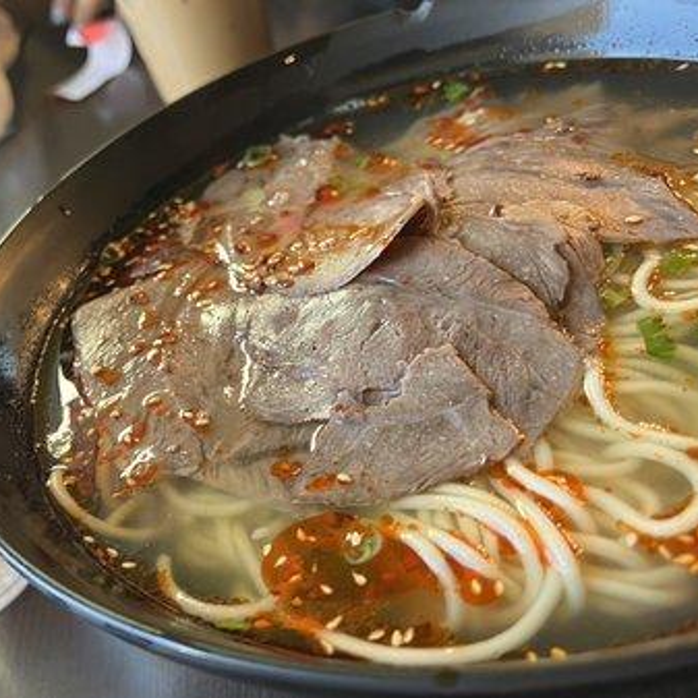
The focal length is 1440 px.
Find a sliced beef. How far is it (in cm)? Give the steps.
Pixel: (402, 332)
Edges: (245, 340), (564, 336)
Span in pixels = √((564 - 245)² + (340 - 336)²) = 319 px
Actual span ≈ 8.5 cm
Distance = focal length · actual span / span in pixels = 1440 · 8.5 / 319 = 38.4 cm
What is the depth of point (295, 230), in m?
0.445
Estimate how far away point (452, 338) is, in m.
0.377
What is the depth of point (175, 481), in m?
0.384
